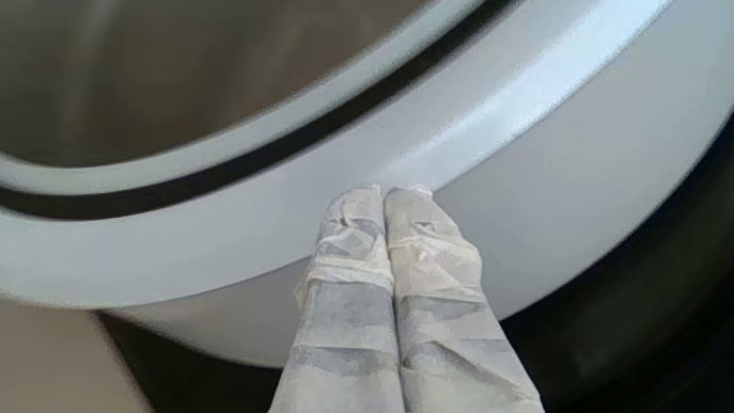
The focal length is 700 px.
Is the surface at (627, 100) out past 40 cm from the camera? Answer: no
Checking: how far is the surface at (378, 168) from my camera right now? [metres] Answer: 0.141 m or so.
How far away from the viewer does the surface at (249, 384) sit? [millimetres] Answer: Somewhere near 268 mm.
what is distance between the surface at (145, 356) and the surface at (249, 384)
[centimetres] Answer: Close to 5.9 cm.
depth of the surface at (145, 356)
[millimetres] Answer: The depth is 297 mm.
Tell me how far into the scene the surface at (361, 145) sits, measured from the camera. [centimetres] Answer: It's about 14.2 cm away.
